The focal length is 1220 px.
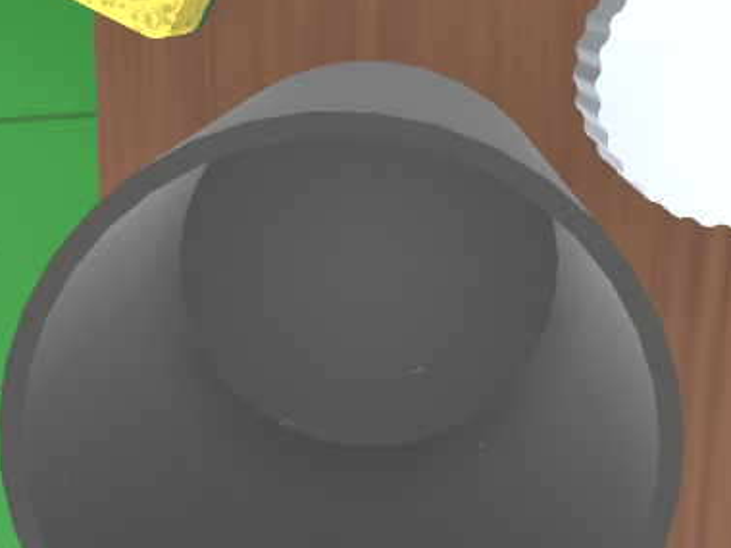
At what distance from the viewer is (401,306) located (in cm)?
25.1

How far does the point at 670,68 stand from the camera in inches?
8.36

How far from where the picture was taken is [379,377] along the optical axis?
25.5 cm

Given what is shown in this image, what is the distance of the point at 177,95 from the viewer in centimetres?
24.7

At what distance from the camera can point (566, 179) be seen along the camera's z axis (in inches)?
9.77

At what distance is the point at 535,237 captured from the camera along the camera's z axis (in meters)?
0.247

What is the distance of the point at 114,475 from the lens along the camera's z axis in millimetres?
183

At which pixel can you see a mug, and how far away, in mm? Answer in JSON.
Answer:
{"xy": [345, 410], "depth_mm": 257}
